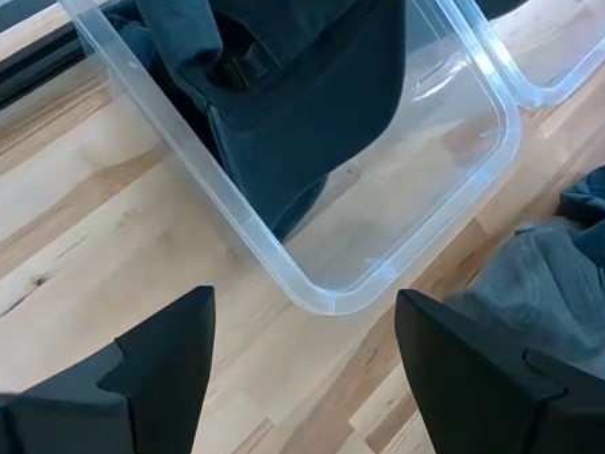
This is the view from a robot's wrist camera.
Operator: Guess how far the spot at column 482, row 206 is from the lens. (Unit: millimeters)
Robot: 461 millimeters
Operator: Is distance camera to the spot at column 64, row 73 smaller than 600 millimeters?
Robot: yes
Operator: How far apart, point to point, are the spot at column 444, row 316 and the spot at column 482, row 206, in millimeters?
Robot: 405 millimeters
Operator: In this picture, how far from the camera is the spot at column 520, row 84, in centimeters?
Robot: 28.4 centimeters
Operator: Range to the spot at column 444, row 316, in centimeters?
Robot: 9.0 centimeters
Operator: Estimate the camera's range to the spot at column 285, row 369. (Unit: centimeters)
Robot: 36.1 centimeters
